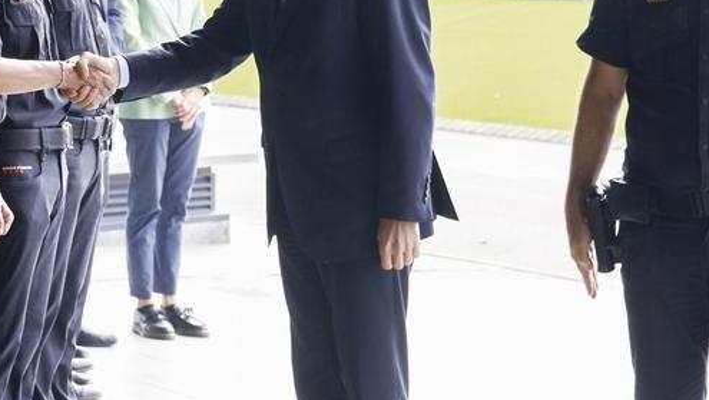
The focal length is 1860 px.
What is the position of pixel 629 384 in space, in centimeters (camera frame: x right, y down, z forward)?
(106, 71, 731)

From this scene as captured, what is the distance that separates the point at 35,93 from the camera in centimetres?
505

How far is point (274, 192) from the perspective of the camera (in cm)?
467

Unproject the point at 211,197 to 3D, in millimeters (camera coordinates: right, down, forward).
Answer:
(-862, -17, 11194)

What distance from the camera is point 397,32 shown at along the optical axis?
14.6 ft

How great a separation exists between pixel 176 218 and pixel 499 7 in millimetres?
18893

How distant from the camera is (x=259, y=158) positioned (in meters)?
14.1

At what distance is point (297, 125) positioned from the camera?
457 centimetres

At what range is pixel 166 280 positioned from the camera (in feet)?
27.1

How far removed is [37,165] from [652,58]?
5.55 ft

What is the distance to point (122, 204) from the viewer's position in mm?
10759

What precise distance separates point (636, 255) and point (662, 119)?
332 mm

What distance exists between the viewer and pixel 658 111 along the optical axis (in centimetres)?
446

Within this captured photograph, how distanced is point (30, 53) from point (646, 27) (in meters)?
1.65

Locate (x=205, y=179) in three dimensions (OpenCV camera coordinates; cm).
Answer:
(-89, -12, 1115)

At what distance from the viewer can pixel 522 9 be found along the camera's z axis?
86.0 feet

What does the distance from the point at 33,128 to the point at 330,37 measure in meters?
1.00
